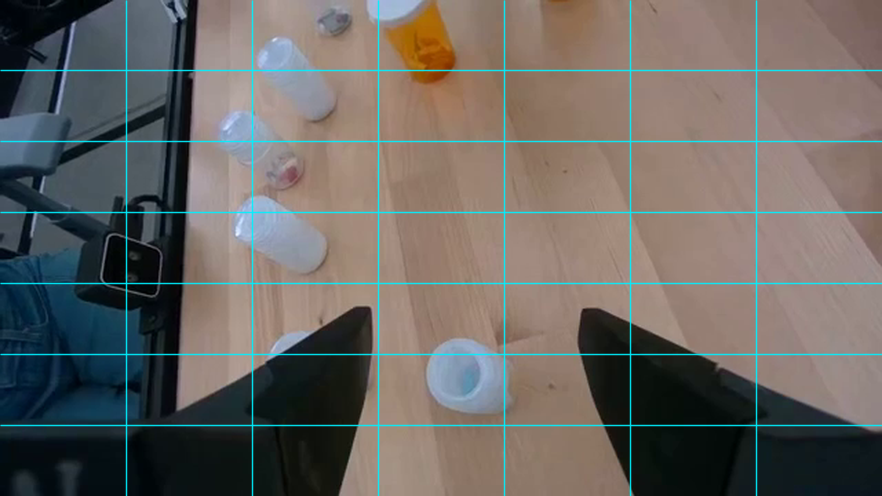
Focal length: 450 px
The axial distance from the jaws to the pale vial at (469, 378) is 7 cm.
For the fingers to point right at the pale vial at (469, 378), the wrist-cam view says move down.
